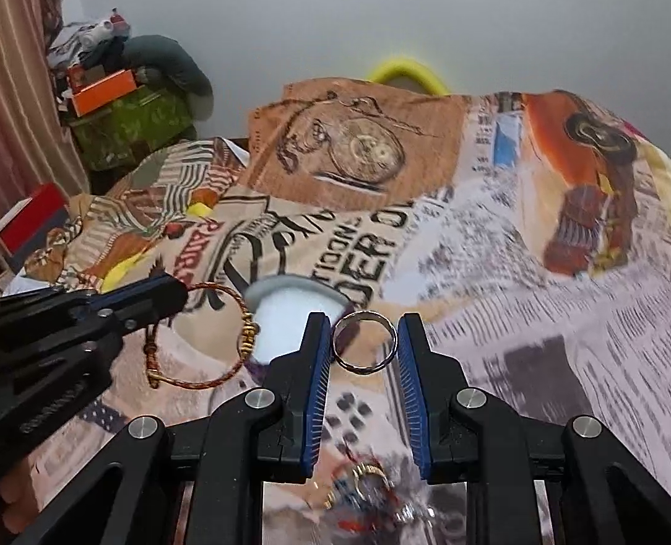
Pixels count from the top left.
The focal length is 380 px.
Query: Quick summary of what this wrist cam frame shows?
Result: A black gripper holds a silver-coloured ring over a bed-like surface covered in newspaper-print fabric, with a second black gripper at the left holding a beaded bracelet.
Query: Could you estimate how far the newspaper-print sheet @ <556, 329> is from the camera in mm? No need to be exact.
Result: 265 mm, roughly.
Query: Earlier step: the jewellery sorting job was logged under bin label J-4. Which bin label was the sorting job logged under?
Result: It was logged under bin label J-4.
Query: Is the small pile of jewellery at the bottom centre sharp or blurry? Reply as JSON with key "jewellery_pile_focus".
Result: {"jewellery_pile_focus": "blurry"}
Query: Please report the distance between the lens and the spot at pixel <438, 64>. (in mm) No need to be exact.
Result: That's 1232 mm.
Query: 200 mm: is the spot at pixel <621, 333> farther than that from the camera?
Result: Yes.
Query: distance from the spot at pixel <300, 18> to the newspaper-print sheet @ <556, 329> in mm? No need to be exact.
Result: 1469 mm
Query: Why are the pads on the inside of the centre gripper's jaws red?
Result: They're blue, not red.
